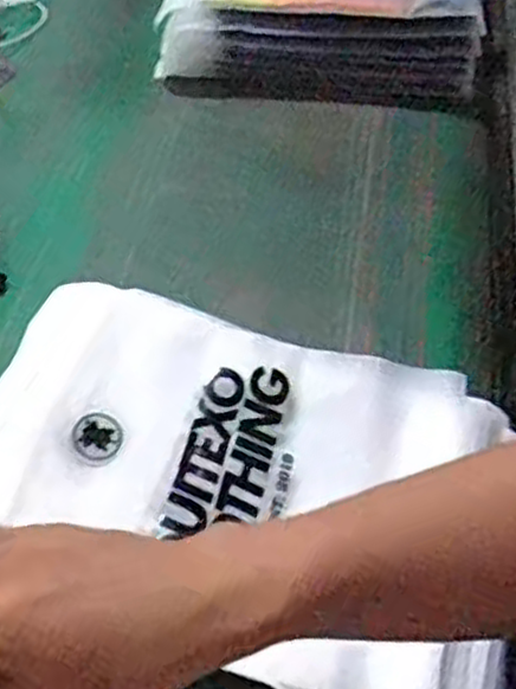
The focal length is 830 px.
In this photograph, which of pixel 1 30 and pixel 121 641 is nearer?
pixel 121 641

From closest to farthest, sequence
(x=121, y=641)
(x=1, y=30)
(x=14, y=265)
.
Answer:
1. (x=121, y=641)
2. (x=14, y=265)
3. (x=1, y=30)

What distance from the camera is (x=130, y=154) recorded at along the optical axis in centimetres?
83.8

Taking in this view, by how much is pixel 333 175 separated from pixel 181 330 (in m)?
0.258

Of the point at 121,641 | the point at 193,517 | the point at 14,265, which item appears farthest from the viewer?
the point at 14,265

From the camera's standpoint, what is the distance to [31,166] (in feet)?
2.731

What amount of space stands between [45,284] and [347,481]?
1.169 ft

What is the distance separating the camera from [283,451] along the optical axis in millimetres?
643

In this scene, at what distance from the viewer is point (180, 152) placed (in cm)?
83.6

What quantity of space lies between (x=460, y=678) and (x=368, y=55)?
23.77 inches

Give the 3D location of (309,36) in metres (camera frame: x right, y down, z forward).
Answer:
(0.056, -0.332, 0.861)

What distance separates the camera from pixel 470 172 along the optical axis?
0.815m

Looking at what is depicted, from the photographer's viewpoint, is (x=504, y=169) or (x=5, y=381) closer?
(x=5, y=381)

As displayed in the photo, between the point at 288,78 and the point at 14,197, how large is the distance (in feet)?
1.084

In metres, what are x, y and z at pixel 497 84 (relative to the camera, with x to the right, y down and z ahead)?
(0.252, -0.272, 0.850)

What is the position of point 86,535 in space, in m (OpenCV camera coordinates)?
(-0.074, 0.081, 0.367)

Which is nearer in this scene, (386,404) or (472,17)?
(386,404)

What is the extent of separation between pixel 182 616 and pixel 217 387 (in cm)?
33.0

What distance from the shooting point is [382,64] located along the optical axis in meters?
0.867

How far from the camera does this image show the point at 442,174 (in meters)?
0.817

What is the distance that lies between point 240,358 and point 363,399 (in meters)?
0.103

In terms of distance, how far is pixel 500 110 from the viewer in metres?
0.867

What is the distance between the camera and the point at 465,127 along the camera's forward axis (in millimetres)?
830
